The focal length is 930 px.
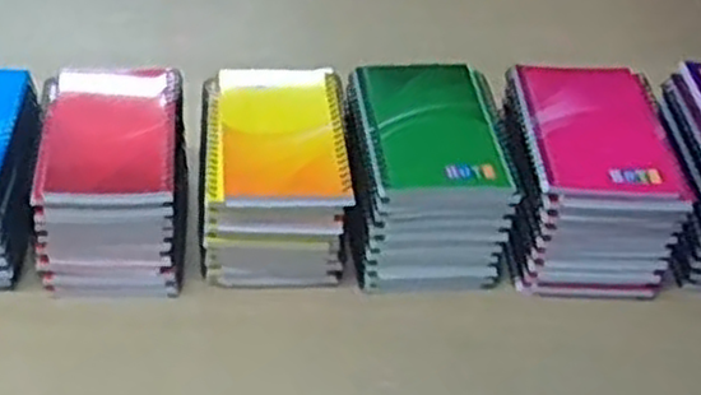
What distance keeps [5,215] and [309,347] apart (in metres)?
0.21

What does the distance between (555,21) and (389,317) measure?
39.7 centimetres

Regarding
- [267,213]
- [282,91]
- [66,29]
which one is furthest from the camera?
[66,29]

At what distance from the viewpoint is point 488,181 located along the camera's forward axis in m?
0.60

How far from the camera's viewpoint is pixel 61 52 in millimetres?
891

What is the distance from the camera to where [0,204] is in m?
0.58

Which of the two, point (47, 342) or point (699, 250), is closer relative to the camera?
point (47, 342)

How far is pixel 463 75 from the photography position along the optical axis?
683 mm

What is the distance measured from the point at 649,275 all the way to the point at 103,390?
37.3 cm

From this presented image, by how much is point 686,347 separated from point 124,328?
375 mm

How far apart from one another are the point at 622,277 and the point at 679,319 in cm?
5.0

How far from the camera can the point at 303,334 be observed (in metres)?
0.61

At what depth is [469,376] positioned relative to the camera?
59.8cm

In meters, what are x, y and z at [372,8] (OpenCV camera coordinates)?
(0.020, -0.188, 0.944)

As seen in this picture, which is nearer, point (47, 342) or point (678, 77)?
point (47, 342)

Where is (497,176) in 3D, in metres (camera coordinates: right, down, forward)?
(0.090, -0.013, 0.600)

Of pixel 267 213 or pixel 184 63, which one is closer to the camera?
pixel 267 213

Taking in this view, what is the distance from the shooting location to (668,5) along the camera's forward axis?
96.5cm

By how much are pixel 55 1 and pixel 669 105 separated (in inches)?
22.49

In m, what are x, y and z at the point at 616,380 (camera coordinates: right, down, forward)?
(0.167, 0.117, 0.616)

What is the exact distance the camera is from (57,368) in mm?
574

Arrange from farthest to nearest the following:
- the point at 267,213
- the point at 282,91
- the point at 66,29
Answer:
the point at 66,29 > the point at 282,91 > the point at 267,213

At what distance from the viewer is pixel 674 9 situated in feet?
3.15
